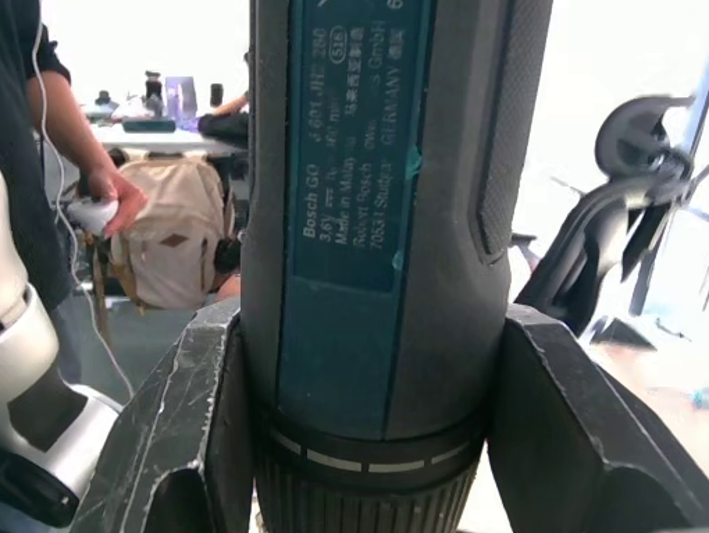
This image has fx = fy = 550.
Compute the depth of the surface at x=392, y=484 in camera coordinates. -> about 77 mm
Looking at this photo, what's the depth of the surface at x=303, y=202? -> about 64 mm
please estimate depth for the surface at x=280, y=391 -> about 74 mm
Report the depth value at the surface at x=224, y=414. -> about 65 mm
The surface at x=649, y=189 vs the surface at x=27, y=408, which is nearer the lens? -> the surface at x=27, y=408
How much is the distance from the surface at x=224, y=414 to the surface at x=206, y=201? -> about 1218 mm
